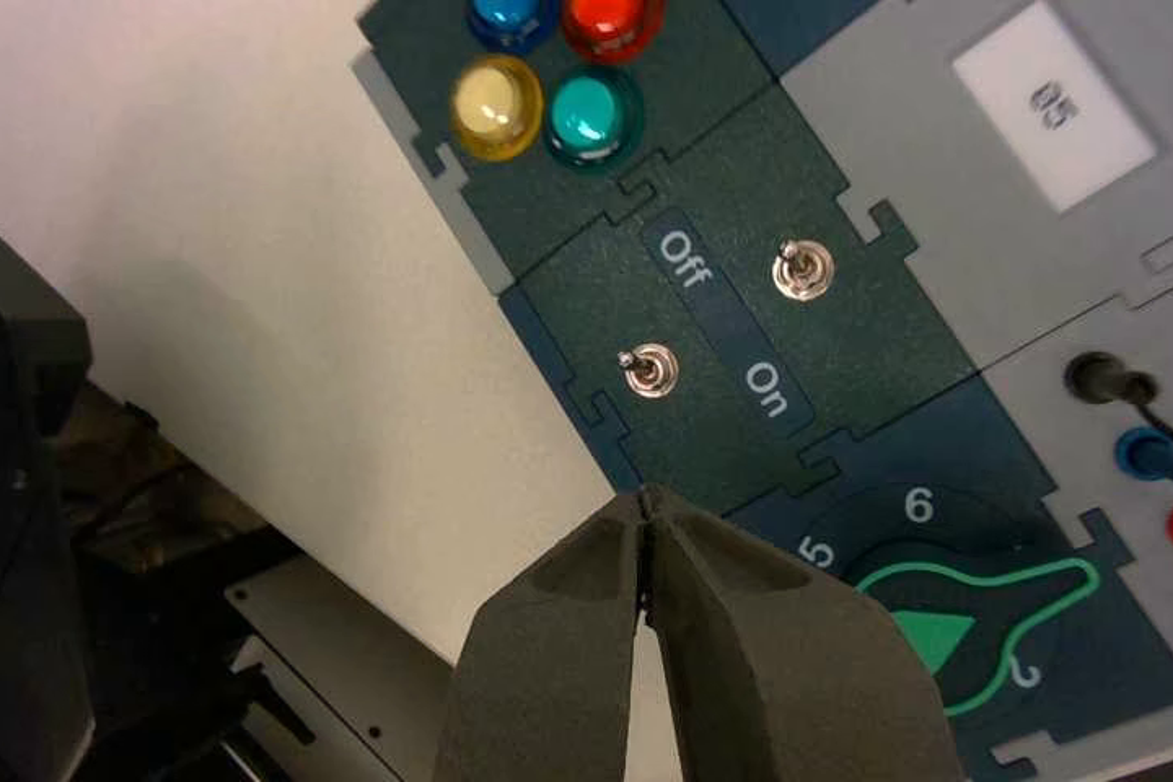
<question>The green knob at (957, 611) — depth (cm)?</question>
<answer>Roughly 18 cm</answer>
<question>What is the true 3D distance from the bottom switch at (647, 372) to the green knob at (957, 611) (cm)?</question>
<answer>Roughly 11 cm</answer>
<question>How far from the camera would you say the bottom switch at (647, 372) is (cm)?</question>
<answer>Roughly 22 cm</answer>
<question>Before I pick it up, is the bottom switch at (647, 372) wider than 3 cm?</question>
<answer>No</answer>
